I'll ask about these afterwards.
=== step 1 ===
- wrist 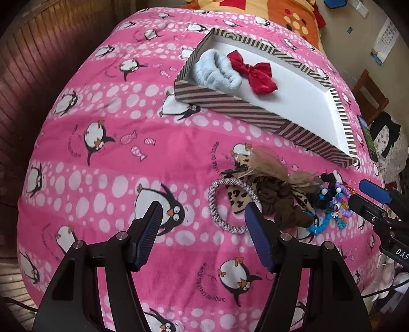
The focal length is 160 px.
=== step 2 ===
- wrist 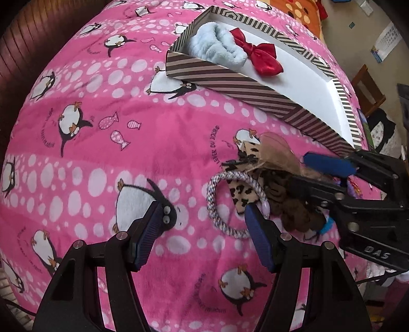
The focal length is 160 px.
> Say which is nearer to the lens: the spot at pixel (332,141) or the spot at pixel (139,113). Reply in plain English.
Looking at the spot at pixel (332,141) and the spot at pixel (139,113), the camera sits closer to the spot at pixel (139,113).
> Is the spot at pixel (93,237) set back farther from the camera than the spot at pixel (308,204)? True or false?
False
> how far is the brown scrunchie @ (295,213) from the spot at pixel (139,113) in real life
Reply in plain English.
The distance of the spot at pixel (139,113) from the brown scrunchie @ (295,213) is about 6.6 inches.
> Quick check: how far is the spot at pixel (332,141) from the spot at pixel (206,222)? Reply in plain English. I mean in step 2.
As the crow flies, the spot at pixel (332,141) to the spot at pixel (206,222) is 8.0 inches.
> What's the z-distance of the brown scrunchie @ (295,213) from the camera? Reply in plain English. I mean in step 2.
Along the camera's viewing axis, the brown scrunchie @ (295,213) is 4.6 inches out.
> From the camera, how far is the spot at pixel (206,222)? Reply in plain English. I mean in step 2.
Looking through the camera, the spot at pixel (206,222) is about 4.9 inches away.
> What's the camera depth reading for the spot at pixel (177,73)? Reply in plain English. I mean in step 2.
The distance from the camera to the spot at pixel (177,73) comes out to 5.8 inches.
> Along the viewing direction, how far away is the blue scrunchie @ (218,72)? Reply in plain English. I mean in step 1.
The camera is separated from the blue scrunchie @ (218,72) by 6.7 inches.
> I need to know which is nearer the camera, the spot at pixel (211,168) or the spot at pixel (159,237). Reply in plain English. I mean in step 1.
Comparing the spot at pixel (211,168) and the spot at pixel (159,237), the smaller distance from the camera belongs to the spot at pixel (159,237).
